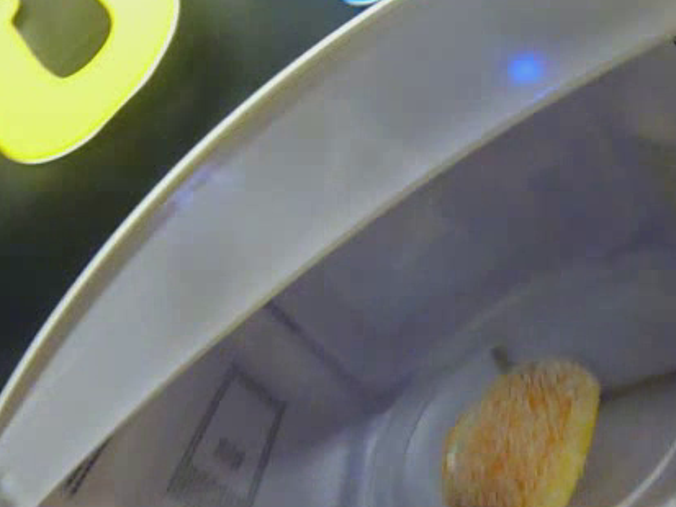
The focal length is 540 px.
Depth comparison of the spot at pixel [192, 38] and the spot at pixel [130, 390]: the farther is the spot at pixel [192, 38].
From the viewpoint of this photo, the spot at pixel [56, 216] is 537 millimeters away.
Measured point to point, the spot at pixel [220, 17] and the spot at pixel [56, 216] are 294 millimeters apart.
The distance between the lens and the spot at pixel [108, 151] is 511 millimeters.
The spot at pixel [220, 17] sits 460 millimeters from the camera.
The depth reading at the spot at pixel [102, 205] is 527 millimeters.
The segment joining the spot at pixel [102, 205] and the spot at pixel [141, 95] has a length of 135 millimeters.
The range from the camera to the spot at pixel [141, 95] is 491 millimeters.
